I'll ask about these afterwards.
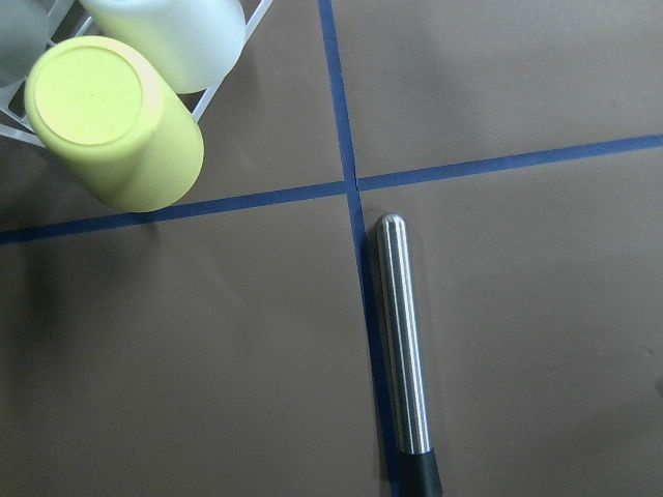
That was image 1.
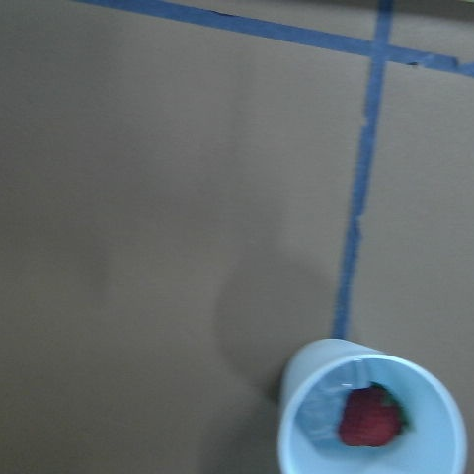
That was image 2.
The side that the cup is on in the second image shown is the right.
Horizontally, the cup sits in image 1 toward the left.
